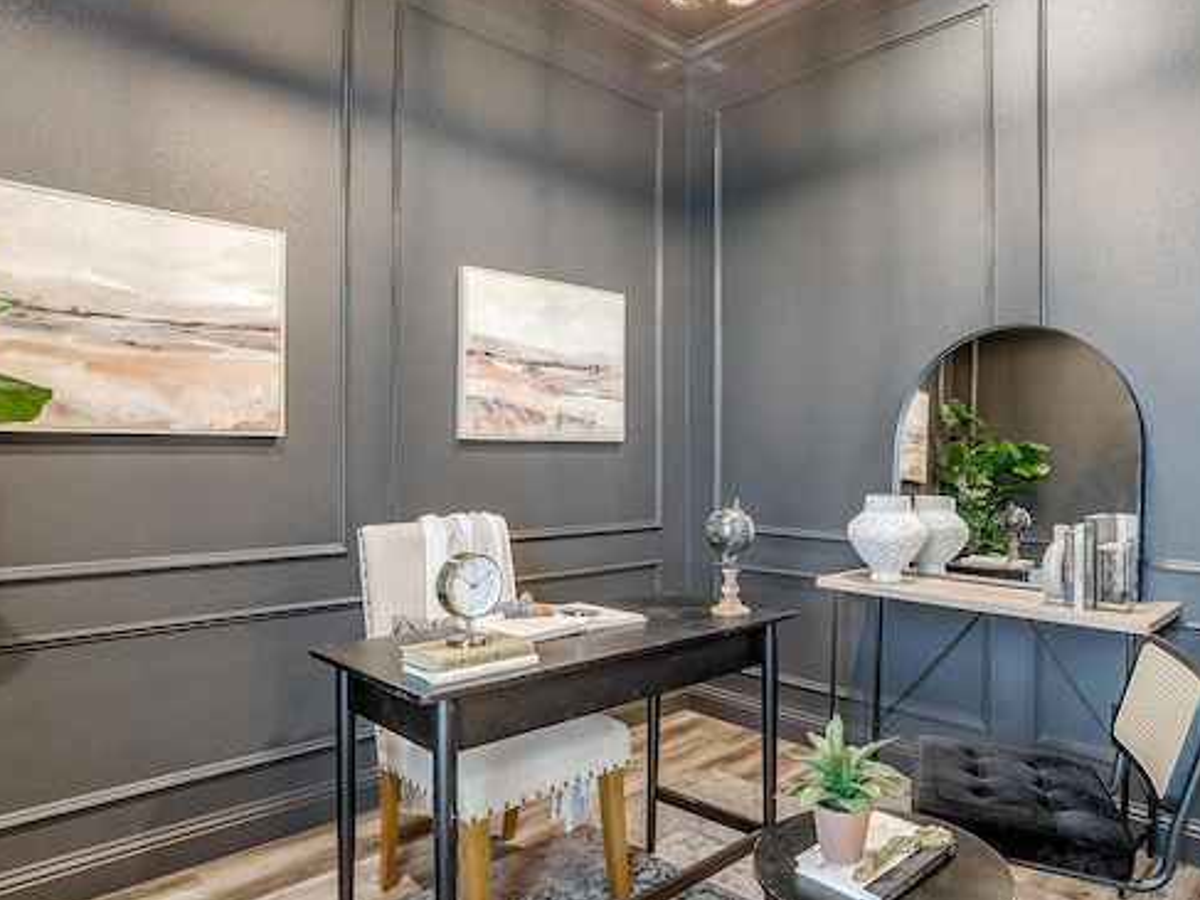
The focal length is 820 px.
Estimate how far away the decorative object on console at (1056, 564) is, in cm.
264.8
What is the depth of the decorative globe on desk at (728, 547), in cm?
240.8
